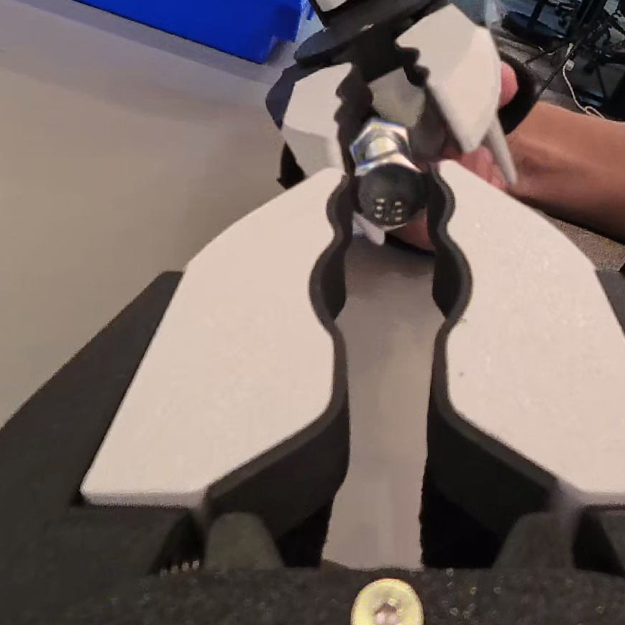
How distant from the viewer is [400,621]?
5.6cm

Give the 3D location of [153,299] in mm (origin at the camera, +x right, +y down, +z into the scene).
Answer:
(-23, -3, 94)

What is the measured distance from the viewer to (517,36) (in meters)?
3.40

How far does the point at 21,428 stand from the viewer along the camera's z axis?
7.8 centimetres

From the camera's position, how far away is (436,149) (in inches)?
8.03

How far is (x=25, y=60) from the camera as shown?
0.34m

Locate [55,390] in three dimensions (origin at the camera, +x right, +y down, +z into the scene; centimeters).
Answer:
(-3.2, 0.8, 8.2)

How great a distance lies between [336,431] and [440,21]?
178mm

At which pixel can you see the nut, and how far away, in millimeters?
(373, 147), 134 millimeters

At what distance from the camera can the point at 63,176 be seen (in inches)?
10.92

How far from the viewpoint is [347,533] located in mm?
196

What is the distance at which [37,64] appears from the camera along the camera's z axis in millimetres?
339

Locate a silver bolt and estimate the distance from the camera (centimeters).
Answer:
(388,203), 12.9 centimeters
